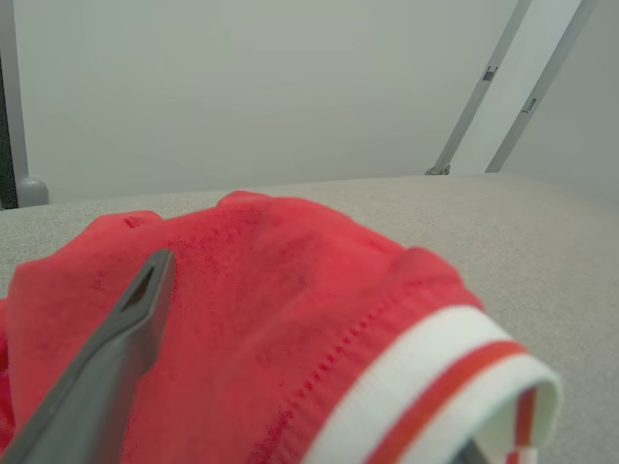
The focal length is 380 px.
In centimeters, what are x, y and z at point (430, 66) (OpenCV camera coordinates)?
(26.3, -36.5, 87.9)

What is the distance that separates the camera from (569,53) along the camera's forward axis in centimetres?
88.1

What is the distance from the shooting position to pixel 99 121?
0.497m

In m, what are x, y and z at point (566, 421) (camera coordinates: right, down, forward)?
(0.143, 0.106, 0.222)

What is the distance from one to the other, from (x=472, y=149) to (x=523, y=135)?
13.0 centimetres

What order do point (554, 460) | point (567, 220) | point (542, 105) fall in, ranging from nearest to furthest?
point (554, 460) < point (567, 220) < point (542, 105)

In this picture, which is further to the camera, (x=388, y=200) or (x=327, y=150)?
(x=327, y=150)

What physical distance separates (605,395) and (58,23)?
0.617 meters

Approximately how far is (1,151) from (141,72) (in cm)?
21.7

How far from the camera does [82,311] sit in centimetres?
11.3

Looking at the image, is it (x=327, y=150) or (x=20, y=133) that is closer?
(x=20, y=133)

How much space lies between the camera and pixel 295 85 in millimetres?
680

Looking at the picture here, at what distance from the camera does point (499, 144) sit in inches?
40.34

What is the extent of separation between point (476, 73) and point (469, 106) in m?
0.084

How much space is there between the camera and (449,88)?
3.195 feet

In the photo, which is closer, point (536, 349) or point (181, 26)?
point (536, 349)

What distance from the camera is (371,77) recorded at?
78.7 centimetres

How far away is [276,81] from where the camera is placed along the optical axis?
64.8 cm

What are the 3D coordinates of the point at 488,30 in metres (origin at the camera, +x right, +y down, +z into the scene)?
(0.408, -0.464, 0.928)

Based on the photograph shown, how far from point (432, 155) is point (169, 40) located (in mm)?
822

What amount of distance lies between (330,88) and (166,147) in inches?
13.29

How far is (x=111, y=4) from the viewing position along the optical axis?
42.9cm

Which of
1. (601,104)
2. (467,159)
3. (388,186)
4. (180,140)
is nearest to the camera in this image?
(388,186)
